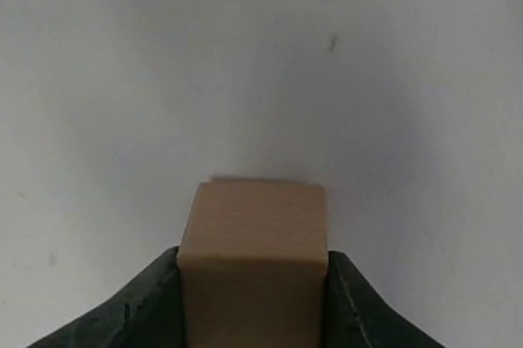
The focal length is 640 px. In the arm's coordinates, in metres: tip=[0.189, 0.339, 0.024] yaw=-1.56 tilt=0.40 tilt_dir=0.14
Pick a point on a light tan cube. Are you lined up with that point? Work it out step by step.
Light tan cube: at (253, 269)
Going straight down, the gripper lands at: (255, 263)
Error right in the image ≈ 0.002 m
Error up in the image ≈ 0.011 m
Image right, in the arm's axes = (cos(yaw), sin(yaw)) = (cos(-1.56), sin(-1.56)) = (0.011, -1.000)
Image up, in the arm's axes = (-sin(yaw), cos(yaw)) = (1.000, 0.011)
Move = error right * image right + error up * image up = 0.002 * (0.011, -1.000) + 0.011 * (1.000, 0.011) = (0.011, -0.002) m
Target = tip + move = (0.189, 0.339) + (0.011, -0.002) = (0.200, 0.337) m
Length of the move = sqrt(0.011^2 + (-0.002)^2) = 0.011 m
Lined up (within 0.02 m)? 0.011 < 0.02, so yes
